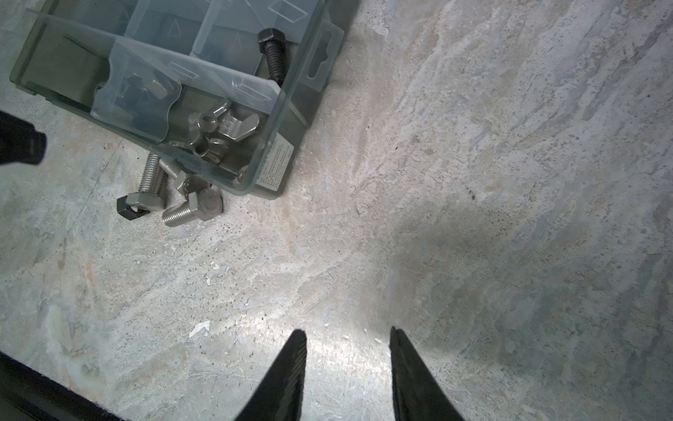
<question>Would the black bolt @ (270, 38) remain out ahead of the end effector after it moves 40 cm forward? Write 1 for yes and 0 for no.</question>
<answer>0</answer>
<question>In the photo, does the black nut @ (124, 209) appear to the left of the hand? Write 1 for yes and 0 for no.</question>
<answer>1</answer>
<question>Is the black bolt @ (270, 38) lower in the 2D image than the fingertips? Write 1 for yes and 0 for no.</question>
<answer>0.</answer>
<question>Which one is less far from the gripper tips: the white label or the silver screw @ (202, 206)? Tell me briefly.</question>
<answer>the white label</answer>
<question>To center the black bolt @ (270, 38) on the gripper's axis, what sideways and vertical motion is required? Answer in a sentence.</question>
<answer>It's 5.7 cm to the left and 11.6 cm up.</answer>
